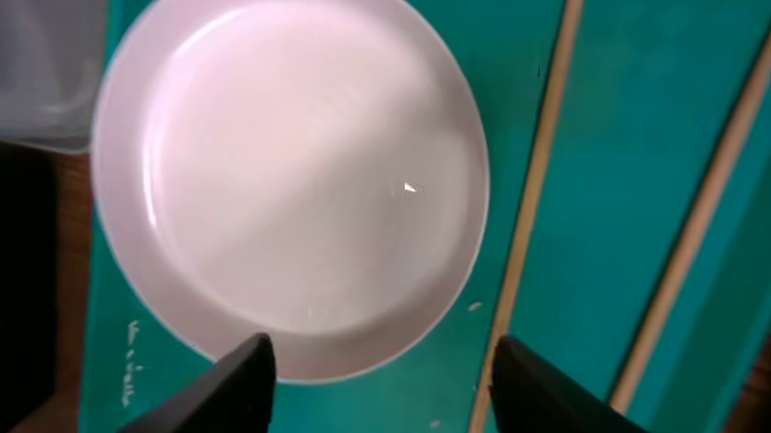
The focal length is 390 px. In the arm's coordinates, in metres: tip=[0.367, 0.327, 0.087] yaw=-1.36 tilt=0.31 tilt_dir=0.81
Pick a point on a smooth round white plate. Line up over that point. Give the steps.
Smooth round white plate: pixel (290, 181)
Spot straight below the gripper: (417, 259)
Offset right in the image: about -0.062 m
Offset up in the image: about 0.034 m
Image right, in the arm's axes = (cos(yaw), sin(yaw)) = (cos(-1.36), sin(-1.36)) = (0.209, -0.978)
Image up, in the arm's axes = (-sin(yaw), cos(yaw)) = (0.978, 0.209)
Move = offset right * image right + offset up * image up = -0.062 * (0.209, -0.978) + 0.034 * (0.978, 0.209) = (0.020, 0.068) m
New position = tip + move = (0.367, 0.327) + (0.020, 0.068) = (0.387, 0.395) m
Length of the move = sqrt(0.020^2 + 0.068^2) = 0.071 m
Lined up before moving (within 0.02 m)? 0.071 >= 0.02, so no
